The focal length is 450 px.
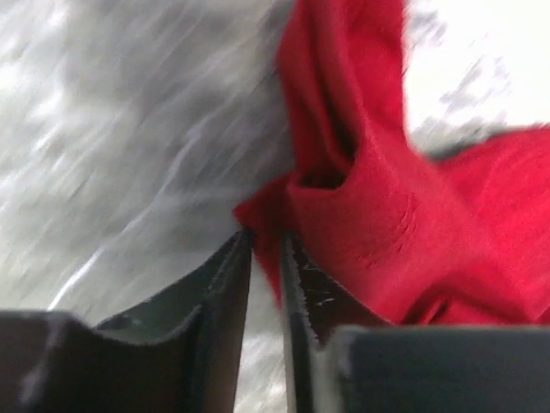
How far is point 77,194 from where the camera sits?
0.396ft

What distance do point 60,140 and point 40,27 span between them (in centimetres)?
2.7

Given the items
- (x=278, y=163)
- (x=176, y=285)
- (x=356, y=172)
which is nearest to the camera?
(x=176, y=285)

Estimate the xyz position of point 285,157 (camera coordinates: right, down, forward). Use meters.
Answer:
(0.003, -0.016, 0.143)

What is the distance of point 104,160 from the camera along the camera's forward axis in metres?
0.119

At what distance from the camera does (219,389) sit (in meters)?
0.093

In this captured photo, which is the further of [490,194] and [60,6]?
[490,194]

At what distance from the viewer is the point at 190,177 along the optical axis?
132 mm

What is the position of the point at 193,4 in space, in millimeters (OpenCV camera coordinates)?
(-20, -50, 110)

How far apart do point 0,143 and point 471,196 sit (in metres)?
0.165

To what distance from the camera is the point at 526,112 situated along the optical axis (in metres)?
0.183

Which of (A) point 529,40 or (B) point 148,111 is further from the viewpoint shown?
(A) point 529,40

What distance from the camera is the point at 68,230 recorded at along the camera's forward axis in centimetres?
12.5

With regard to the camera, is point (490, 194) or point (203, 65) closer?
point (203, 65)

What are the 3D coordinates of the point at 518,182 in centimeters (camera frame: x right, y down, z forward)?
(10.6, -1.0, 19.5)

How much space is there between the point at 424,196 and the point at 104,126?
0.094m

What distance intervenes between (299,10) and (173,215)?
6.8 cm

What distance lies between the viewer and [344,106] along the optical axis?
11.7 centimetres

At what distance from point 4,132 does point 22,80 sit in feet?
0.044

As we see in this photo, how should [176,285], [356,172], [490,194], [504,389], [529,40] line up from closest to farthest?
1. [504,389]
2. [176,285]
3. [356,172]
4. [529,40]
5. [490,194]

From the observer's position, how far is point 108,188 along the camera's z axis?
0.406 feet

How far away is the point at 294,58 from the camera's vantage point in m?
0.119

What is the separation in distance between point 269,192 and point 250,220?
0.037 feet
